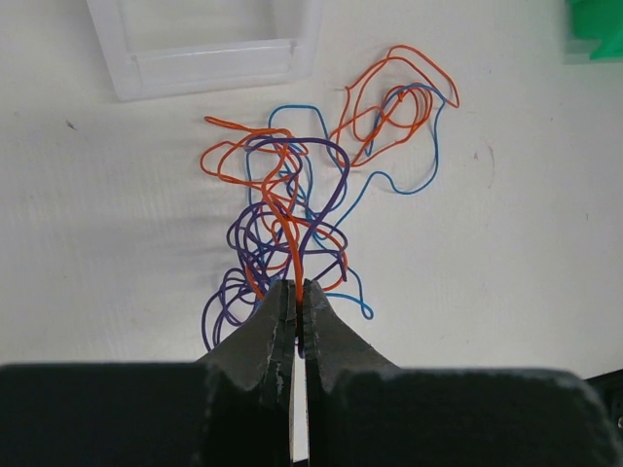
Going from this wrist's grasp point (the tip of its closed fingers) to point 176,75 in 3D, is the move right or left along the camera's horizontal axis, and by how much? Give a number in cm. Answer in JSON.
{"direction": "left", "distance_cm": 7.3}

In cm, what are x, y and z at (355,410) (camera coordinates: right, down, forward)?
(0.3, 1.3, 3.2)

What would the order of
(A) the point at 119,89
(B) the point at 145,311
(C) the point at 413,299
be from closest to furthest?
(A) the point at 119,89, (B) the point at 145,311, (C) the point at 413,299

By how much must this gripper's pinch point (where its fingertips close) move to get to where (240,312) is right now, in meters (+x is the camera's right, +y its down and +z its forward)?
(-0.047, 0.037, 0.155)

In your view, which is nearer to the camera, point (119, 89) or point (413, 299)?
point (119, 89)

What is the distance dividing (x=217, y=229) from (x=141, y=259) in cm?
5.4

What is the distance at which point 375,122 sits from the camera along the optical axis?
0.317 m

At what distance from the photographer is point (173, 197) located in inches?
10.99

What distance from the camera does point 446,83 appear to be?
33.3cm

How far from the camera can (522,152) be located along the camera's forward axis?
364 millimetres

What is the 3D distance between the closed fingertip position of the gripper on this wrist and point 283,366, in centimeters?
7.1

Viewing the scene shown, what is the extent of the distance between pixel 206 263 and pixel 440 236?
0.188 m

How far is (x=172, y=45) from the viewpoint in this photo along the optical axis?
0.268 metres

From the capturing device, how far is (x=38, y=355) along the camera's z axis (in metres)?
0.265

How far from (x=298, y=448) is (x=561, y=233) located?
0.983 feet

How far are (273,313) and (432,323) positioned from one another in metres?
0.280

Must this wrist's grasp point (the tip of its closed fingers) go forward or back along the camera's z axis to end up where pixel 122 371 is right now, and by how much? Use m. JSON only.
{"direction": "back", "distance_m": 0.115}

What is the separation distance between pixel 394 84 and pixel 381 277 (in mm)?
149

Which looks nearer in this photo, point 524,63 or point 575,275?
point 524,63

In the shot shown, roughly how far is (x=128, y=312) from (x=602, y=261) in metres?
0.426

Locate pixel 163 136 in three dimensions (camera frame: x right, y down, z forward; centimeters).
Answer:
(-9.6, -6.3, 27.3)

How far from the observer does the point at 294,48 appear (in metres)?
0.249

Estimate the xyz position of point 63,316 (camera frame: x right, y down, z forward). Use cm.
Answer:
(-16.0, 5.4, 26.7)

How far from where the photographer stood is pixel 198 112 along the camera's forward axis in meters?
0.278

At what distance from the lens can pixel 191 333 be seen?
294 mm

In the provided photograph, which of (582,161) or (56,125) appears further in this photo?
(582,161)

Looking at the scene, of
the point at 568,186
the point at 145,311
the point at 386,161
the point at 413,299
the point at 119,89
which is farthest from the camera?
the point at 568,186
